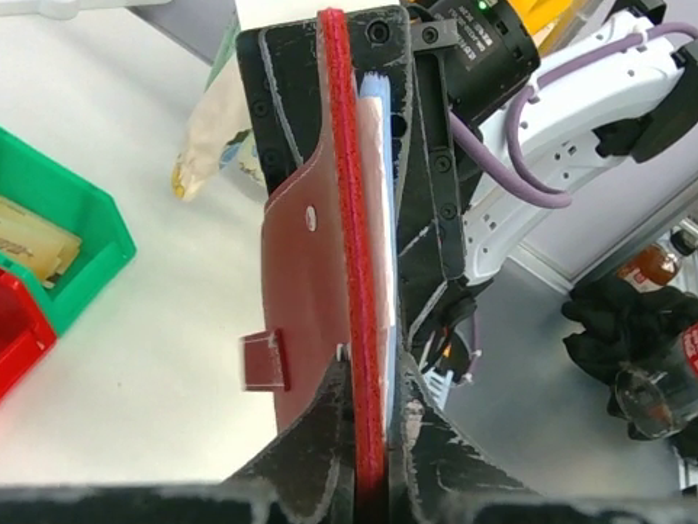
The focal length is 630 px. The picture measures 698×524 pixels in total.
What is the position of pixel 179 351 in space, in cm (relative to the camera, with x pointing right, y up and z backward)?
(-16.2, -8.7, -60.9)

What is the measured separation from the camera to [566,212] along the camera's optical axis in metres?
0.934

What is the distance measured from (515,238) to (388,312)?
55.4cm

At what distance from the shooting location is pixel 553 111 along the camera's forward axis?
1.315 feet

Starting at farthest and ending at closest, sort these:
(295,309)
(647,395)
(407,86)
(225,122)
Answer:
(647,395)
(225,122)
(407,86)
(295,309)

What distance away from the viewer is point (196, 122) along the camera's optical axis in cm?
52.8

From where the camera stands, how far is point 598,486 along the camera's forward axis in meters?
0.761

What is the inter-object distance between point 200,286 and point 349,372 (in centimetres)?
56.5

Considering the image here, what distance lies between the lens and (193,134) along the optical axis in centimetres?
53.2

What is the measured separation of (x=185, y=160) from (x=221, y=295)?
17.7 cm

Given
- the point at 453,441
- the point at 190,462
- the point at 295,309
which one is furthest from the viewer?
the point at 190,462

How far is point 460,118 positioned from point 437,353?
49.3 centimetres

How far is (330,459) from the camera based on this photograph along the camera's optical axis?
0.082 metres

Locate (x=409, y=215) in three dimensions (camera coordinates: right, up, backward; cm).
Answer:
(2.2, 1.7, -22.7)

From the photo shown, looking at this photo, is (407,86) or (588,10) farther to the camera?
(588,10)

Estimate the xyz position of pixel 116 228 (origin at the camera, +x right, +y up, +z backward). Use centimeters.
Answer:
(-21.4, 3.0, -59.2)

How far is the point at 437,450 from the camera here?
0.084 meters

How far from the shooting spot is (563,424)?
798mm

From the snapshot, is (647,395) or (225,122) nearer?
(225,122)

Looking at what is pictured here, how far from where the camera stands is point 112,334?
1.931 ft

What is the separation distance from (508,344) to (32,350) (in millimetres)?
574

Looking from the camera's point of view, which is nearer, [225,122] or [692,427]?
[225,122]

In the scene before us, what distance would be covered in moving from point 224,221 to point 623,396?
1.899ft
